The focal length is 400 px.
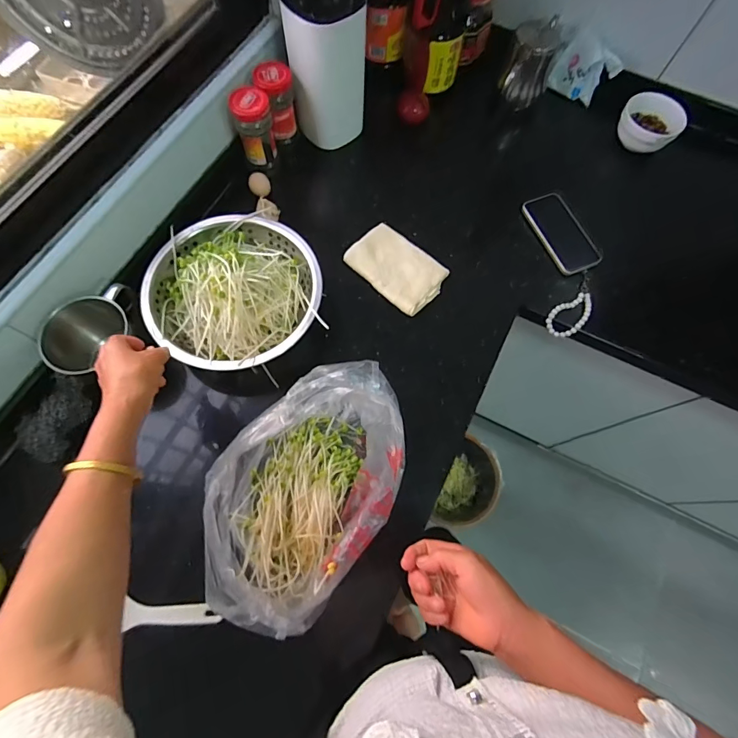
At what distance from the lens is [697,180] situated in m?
0.95

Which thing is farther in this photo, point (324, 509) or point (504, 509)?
point (504, 509)

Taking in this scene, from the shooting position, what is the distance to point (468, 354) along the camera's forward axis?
26.27 inches

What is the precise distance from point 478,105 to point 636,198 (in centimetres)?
51.0

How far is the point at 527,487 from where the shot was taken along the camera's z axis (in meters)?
1.41

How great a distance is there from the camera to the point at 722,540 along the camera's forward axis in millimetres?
1343

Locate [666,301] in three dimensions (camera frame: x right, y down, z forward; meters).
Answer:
(0.821, -0.185, 1.109)

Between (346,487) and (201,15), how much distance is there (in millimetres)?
757

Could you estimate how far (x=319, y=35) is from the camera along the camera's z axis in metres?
0.63

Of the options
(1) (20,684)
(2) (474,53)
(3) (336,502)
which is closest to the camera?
(1) (20,684)

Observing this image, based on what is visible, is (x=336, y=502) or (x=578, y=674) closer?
(x=578, y=674)

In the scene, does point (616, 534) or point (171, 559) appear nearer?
point (171, 559)

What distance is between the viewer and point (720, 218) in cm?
91.9

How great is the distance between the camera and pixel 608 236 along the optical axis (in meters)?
1.19

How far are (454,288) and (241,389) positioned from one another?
0.42 m

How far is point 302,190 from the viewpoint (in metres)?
0.84

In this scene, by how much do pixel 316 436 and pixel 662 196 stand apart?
1.07 m

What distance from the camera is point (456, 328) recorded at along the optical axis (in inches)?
26.96

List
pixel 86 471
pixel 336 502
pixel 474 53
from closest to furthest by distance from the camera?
pixel 86 471, pixel 336 502, pixel 474 53

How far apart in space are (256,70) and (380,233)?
0.35 m

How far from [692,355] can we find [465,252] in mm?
793

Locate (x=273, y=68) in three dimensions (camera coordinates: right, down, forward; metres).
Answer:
(-0.165, -0.521, 0.696)

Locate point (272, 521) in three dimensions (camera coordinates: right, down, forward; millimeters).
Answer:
(-128, 202, 532)
